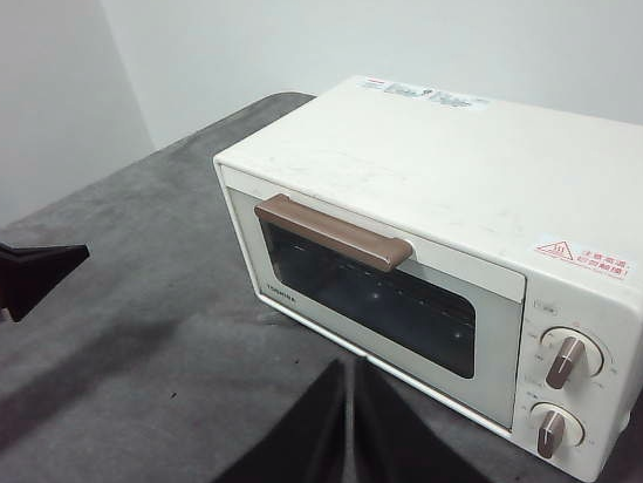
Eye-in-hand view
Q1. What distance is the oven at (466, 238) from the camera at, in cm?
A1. Approximately 33.5 centimetres

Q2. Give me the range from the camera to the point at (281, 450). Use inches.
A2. Approximately 3.2 inches

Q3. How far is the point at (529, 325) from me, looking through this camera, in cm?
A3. Approximately 32.6 centimetres

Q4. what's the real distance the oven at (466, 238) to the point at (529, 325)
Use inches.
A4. Approximately 2.6 inches

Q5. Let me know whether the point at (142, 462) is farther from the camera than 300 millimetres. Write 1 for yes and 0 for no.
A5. 1

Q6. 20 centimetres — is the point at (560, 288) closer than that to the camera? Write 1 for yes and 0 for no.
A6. 0

